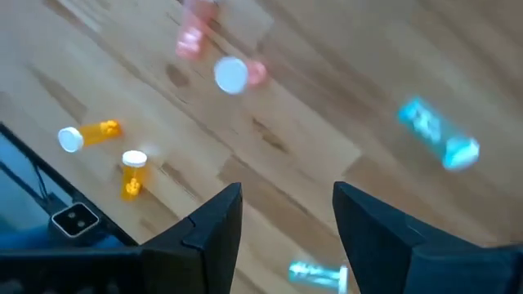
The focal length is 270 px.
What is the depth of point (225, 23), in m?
0.256
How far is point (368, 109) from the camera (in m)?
0.244
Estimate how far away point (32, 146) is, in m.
0.396
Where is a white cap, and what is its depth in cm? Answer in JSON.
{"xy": [69, 135], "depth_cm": 27.7}
